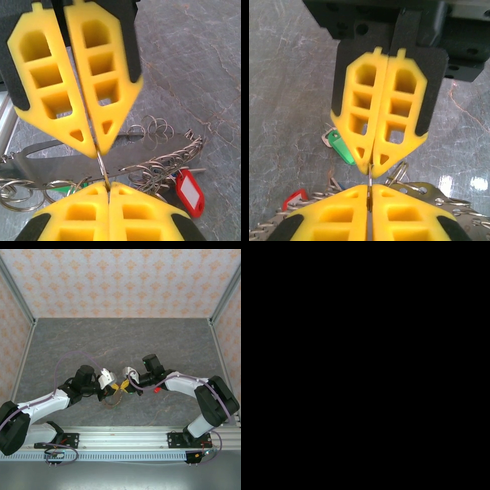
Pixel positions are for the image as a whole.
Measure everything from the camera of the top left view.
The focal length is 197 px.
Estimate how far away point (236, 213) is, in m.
0.163
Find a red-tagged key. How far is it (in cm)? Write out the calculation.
Location: (190, 190)
Opposite edges: (180, 199), (200, 187)
Span in pixels = sqrt((200 - 180)^2 + (199 - 187)^2) = 23 px
Actual span: about 1.9 cm
Depth = focal length * actual span / span in pixels = 197 * 1.9 / 23 = 16.3 cm
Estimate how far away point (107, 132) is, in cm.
8.5
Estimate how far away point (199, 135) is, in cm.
21.0
